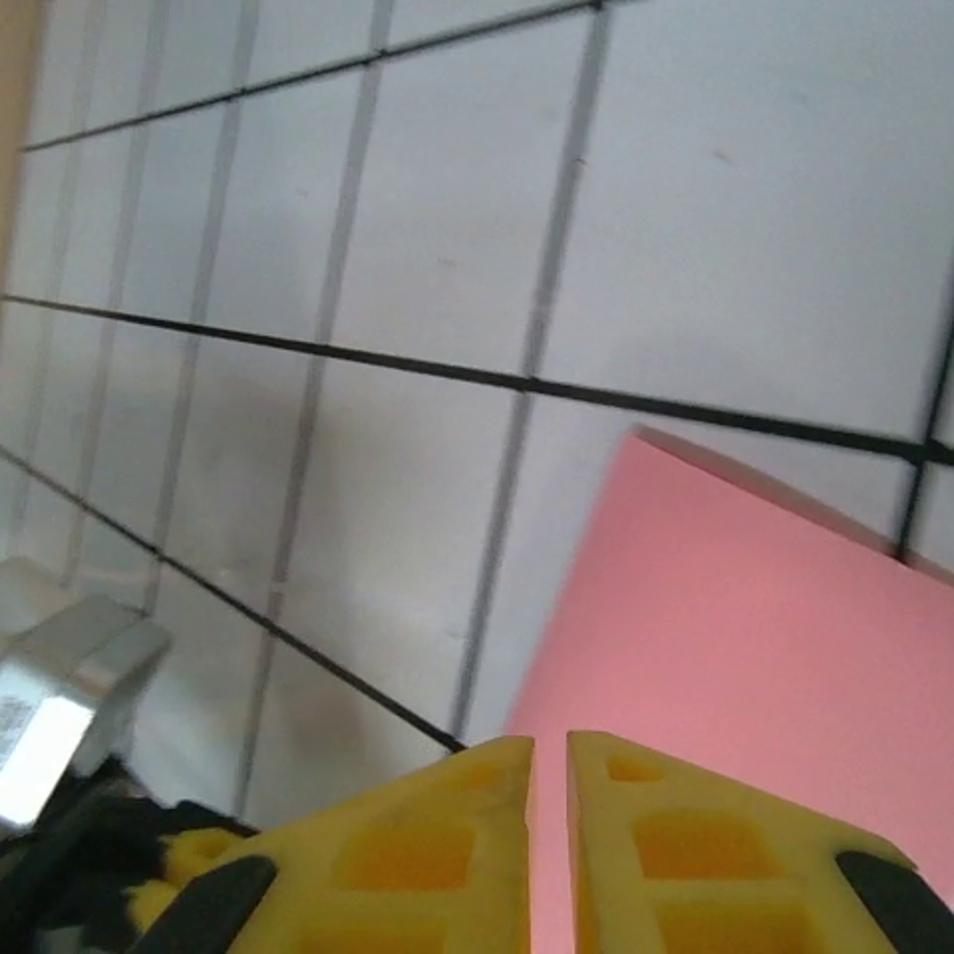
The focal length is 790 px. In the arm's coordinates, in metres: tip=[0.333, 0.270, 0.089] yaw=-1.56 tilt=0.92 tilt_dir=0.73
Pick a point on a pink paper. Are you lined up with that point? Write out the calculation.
Pink paper: pixel (728, 635)
Where the gripper would land if lowered straight down: (814, 713)
Error right in the picture ≈ -0.017 m
Error up in the picture ≈ 0.015 m
Picture right, in the arm's axes = (cos(yaw), sin(yaw)) = (cos(-1.56), sin(-1.56)) = (0.011, -1.000)
Picture up, in the arm's axes = (-sin(yaw), cos(yaw)) = (1.000, 0.011)
Move = error right * picture right + error up * picture up = -0.017 * (0.011, -1.000) + 0.015 * (1.000, 0.011) = (0.015, 0.017) m
Goal = tip + move = (0.333, 0.270) + (0.015, 0.017) = (0.348, 0.287) m
Distance to move = sqrt(0.015^2 + 0.017^2) = 0.023 m
Lined up (within 0.02 m)? 0.023 >= 0.02, so no
